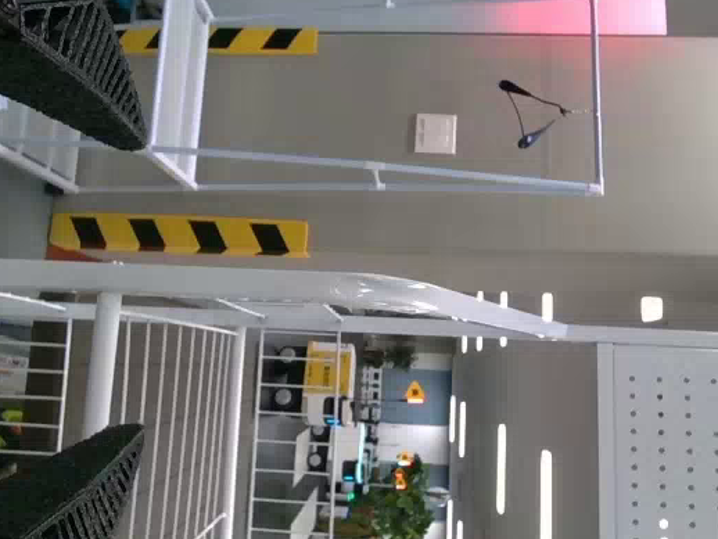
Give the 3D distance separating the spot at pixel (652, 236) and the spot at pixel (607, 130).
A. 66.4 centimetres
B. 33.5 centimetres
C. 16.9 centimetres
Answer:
B
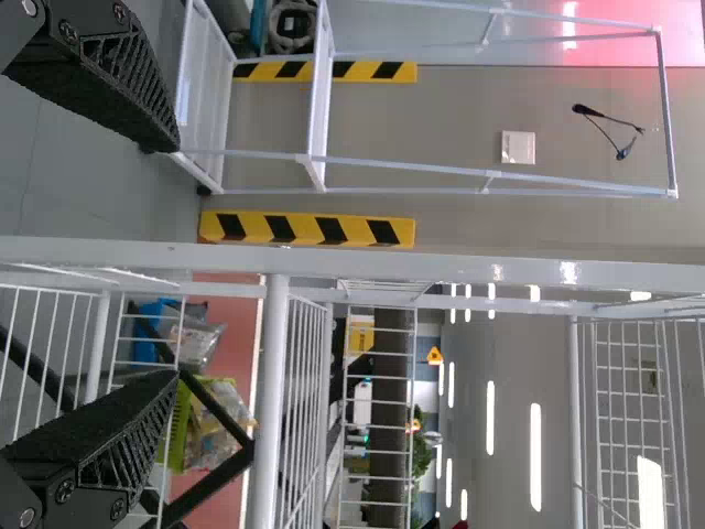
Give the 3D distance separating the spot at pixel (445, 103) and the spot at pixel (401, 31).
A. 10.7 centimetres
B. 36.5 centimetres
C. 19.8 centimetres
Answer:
B
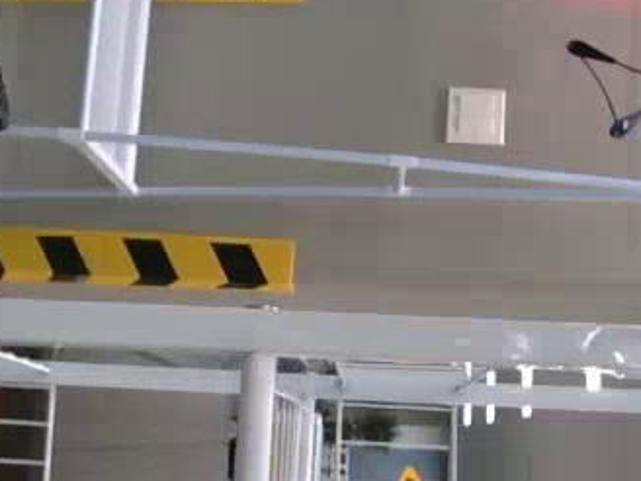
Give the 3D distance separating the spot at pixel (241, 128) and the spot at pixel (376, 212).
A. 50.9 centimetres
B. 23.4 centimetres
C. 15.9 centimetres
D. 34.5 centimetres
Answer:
D
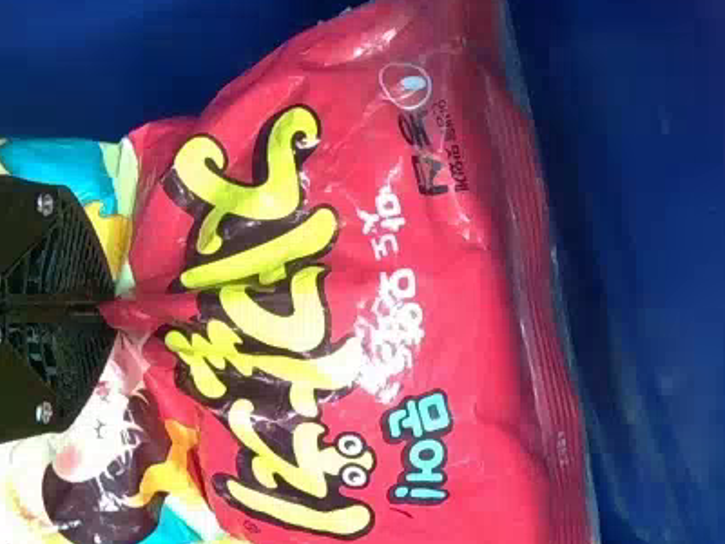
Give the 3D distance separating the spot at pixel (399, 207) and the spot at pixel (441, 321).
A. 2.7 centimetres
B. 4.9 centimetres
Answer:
A
